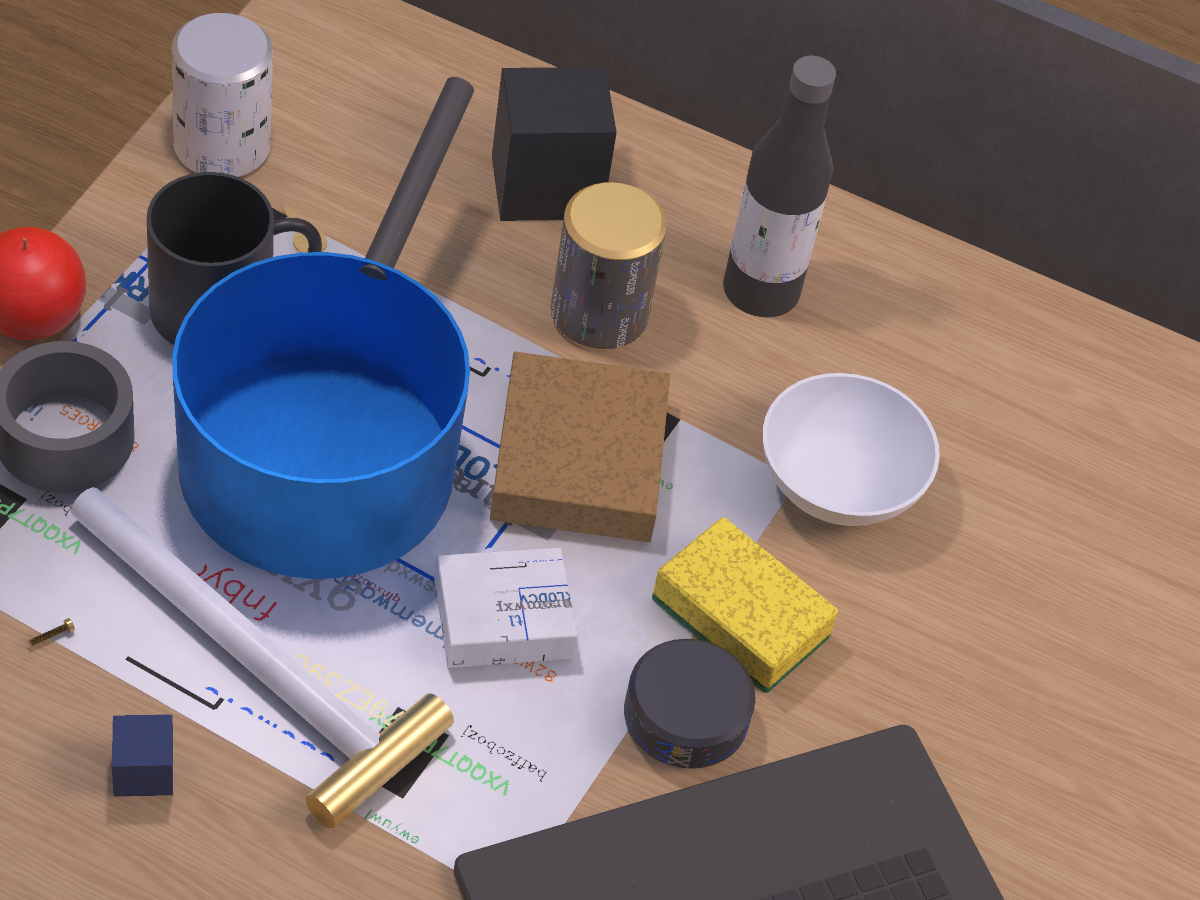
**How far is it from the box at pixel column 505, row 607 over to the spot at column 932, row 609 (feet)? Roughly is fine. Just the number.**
1

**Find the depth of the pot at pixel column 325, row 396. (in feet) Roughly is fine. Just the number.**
6

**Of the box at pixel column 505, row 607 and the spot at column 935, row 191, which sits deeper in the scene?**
spot at column 935, row 191

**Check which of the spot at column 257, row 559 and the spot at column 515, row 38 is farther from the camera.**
spot at column 515, row 38

